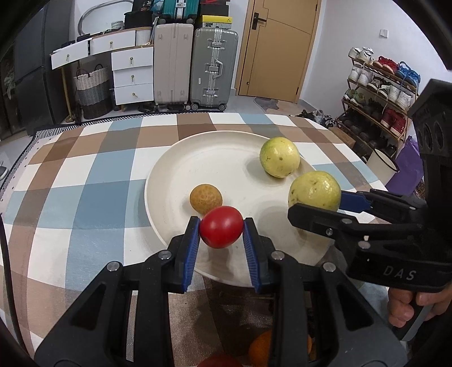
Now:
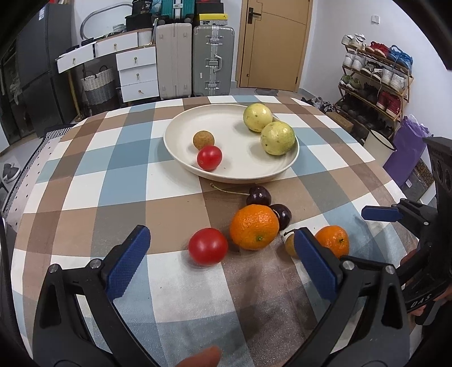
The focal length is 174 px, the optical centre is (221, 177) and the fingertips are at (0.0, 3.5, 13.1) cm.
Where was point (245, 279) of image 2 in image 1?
out of view
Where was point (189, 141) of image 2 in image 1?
[184, 195]
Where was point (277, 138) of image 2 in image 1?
[318, 199]
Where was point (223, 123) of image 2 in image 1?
[231, 160]
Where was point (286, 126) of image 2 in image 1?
[328, 180]
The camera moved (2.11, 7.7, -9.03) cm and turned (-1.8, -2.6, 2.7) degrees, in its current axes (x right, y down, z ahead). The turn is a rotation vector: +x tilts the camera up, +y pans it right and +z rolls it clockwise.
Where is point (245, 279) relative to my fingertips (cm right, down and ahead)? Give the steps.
In image 1: out of view, so can't triangulate
Estimated depth ~ 15.1 cm
Right of the camera ~ 2.5 cm
Down from the camera ~ 10.2 cm
Offset = (right, down, depth) - fingertips = (2.5, 10.2, 15.1) - (0.0, 3.5, 13.1) = (2.5, 6.7, 2.0) cm
Is that point where the fingertips would close? no
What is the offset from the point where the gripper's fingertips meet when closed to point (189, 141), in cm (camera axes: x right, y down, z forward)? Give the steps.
In image 1: (184, 195)
Lens distortion: small
With the camera's turn undone = (184, 195) rotated by (1.8, 2.6, -2.7) degrees = (193, 191)
Shift in y = 191 - 141 = 50 px
Pixels from centre = 191 - 177 = 14 px
Depth = (focal length * move down - pixels from centre * move ahead) / shift = (174 * 7.7 - 14 * (-9.03)) / 50 = (1339.8 - (-126.42)) / 50 = 1466.22 / 50 = 29.3 cm
Right of the camera = (x - centre x) * depth / focal length = (189 - 221) * 29.3 / 174 = -5.4 cm
Down from the camera = (y - centre y) * depth / focal length = (141 - 177) * 29.3 / 174 = -6.1 cm
Offset = (right, down, depth) - fingertips = (-5.4, -6.1, 29.3) - (0.0, 3.5, 13.1) = (-5.4, -9.6, 16.2) cm
Is that point where the fingertips would close? no
